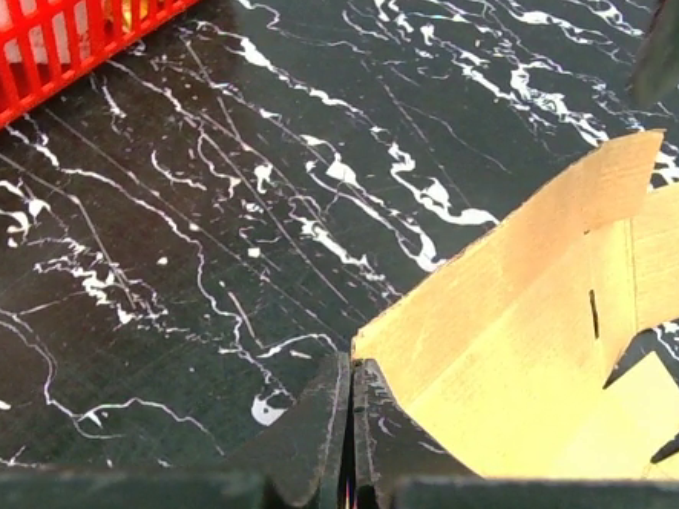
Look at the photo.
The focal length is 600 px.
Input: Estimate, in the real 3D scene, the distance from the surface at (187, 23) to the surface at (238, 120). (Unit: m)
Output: 0.089 m
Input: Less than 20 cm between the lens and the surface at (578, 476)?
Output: Nope
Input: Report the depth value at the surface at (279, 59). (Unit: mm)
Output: 415 mm
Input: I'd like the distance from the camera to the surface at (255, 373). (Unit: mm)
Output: 298 mm
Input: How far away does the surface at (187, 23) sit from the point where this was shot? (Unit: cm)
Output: 41.6 cm
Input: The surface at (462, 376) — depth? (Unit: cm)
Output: 20.9 cm
